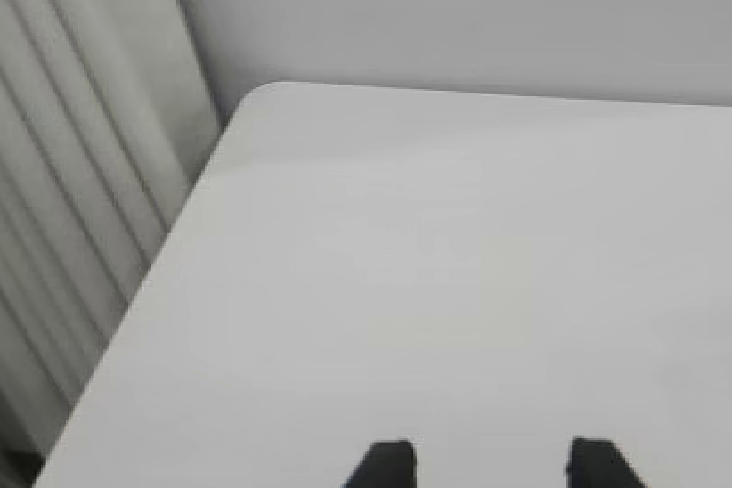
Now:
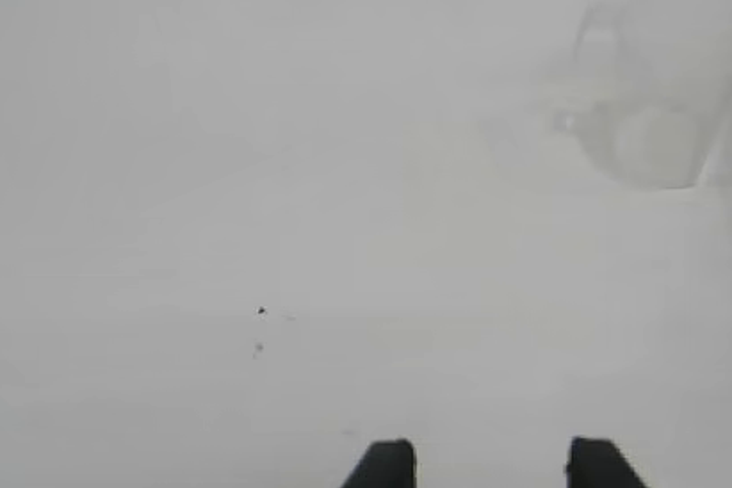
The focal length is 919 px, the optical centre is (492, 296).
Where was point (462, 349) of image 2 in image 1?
out of view
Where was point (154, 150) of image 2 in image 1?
[363, 358]
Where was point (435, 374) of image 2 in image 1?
out of view
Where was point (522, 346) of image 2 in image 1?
out of view
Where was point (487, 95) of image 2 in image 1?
[678, 343]
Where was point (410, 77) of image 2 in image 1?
[605, 315]
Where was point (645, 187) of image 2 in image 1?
out of view
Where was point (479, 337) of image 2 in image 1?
out of view
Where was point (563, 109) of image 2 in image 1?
out of view
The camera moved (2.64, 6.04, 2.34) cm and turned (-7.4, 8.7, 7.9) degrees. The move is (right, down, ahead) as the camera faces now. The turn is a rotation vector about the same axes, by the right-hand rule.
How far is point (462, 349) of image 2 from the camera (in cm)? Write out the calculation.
Match in image 1: out of view, so can't triangulate
Depth by eye ≈ 41.1 cm
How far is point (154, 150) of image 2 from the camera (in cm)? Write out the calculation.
Match in image 1: (363, 358)
Lens distortion: small
With the camera's turn undone = (363, 358) rotated by (7.4, -8.7, -7.9) degrees = (219, 267)
Disparity in y = 267 - 150 = 117 px
Pixels from centre = 267 - 296 = -29 px
Depth = (focal length · move down - pixels from centre · move ahead) / disparity = (919 · 6.04 - (-29) · 2.34) / 117 = (5550.76 - (-67.86)) / 117 = 5618.62 / 117 = 48.0 cm
